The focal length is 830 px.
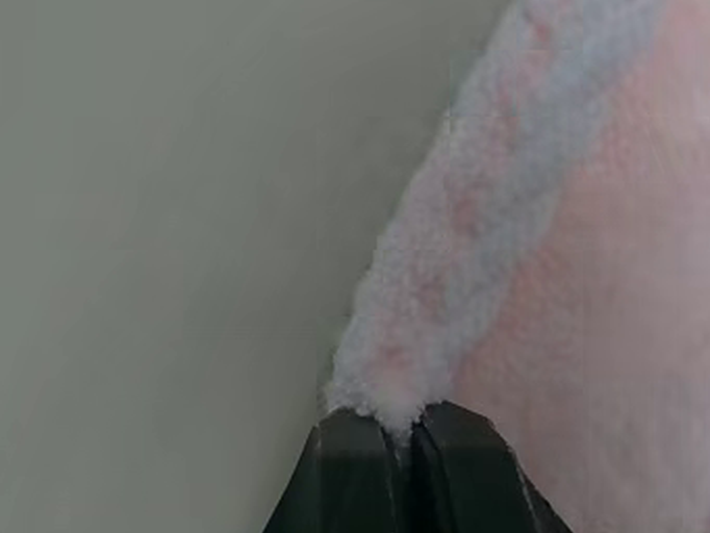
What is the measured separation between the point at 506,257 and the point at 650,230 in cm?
1.7

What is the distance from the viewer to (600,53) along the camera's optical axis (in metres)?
0.096

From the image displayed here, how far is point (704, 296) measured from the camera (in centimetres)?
9.6

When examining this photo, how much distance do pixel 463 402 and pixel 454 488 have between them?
0.021 meters

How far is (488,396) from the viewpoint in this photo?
0.092 m

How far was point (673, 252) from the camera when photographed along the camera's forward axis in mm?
97

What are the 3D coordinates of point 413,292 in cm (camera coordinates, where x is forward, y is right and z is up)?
(9.3, 0.6, -0.3)

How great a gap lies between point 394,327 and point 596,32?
40 millimetres

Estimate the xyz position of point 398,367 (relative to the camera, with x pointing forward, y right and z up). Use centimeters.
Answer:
(9.1, 0.5, -1.1)

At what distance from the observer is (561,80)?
3.73 inches

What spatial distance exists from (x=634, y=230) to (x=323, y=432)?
1.71 inches

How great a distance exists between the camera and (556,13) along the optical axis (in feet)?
0.310

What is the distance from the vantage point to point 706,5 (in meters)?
0.099

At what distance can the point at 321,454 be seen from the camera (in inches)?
3.00

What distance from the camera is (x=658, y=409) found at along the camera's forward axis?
0.093 m

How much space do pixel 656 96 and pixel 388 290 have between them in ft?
0.125

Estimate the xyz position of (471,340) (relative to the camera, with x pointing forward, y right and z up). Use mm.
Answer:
(93, 13, -8)

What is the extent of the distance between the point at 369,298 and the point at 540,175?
0.077 feet
